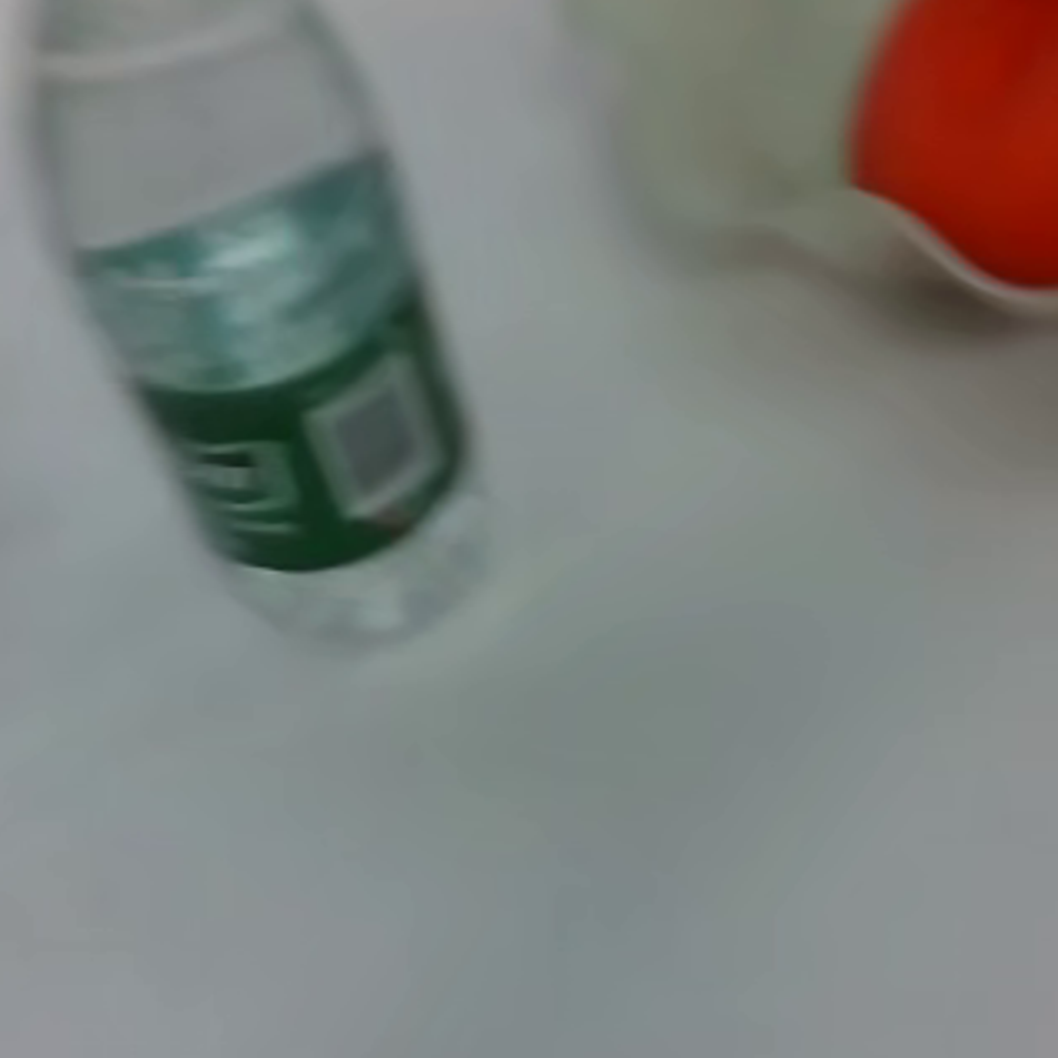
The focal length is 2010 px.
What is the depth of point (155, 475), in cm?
44.7
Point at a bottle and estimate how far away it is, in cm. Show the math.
Position in the image: (211, 151)
Edges: (79, 277), (393, 183)
Apparent span = √((393 − 79)² + (277 − 183)²) = 328 px
Physical span ≈ 5.6 cm
Distance from the camera = focal length × physical span ÷ apparent span = 2010 × 5.6 ÷ 328 = 34.3 cm
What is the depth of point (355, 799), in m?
0.39
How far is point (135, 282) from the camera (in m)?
0.33
